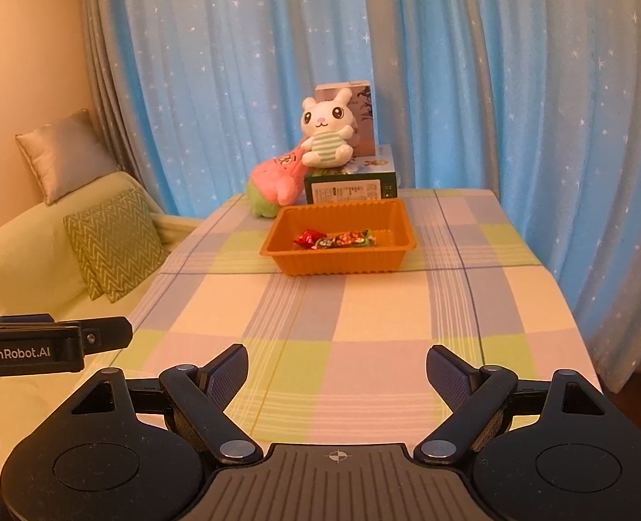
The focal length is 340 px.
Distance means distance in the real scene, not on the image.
[request] What is the distance between the spot at pixel 626,179 and the spot at pixel 123,187, measured point to point?
[reply] 1.943 m
[request] Give me the direct distance from the spot at pixel 294,117 to the spot at pixel 375,159.
[reply] 0.447 m
[request] For this image, is the spot at pixel 294,117 less than 2 m away from the camera? Write 1 for yes and 0 for no.
[reply] 1
[request] Estimate the depth separation of the spot at pixel 146,257 relative to the spot at pixel 306,86.
[reply] 0.362 m
[request] Is the spot at pixel 375,159 in front of the spot at pixel 79,310, as seen from the camera? Write 1 for yes and 0 for no.
[reply] 1
